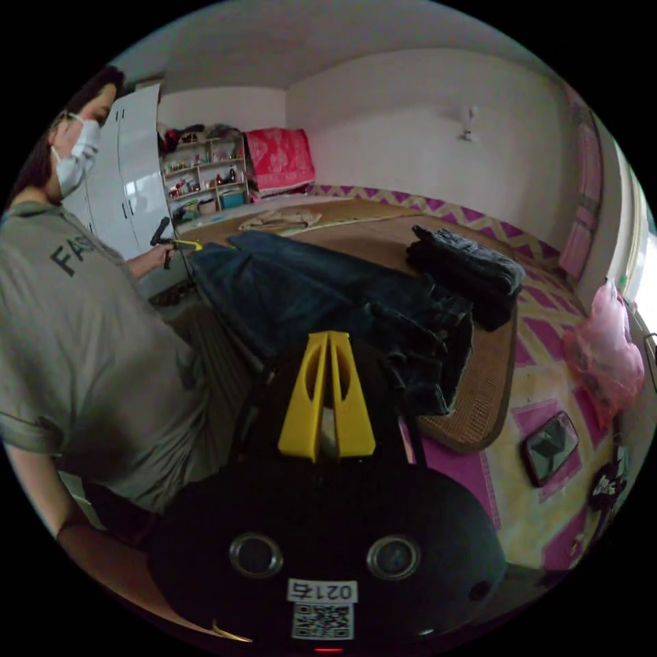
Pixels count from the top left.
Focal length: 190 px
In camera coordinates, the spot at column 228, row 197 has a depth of 8.8 feet.
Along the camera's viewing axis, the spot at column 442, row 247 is 2.1 feet out.
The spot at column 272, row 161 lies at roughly 7.9 feet from the camera.
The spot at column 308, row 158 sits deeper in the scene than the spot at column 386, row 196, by 1.2 feet.
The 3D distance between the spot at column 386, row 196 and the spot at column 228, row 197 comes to 8.8 feet.
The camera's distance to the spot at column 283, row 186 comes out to 9.2 feet.
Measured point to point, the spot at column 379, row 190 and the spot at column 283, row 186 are 5.5 feet apart.
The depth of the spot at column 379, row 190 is 7.6 feet.
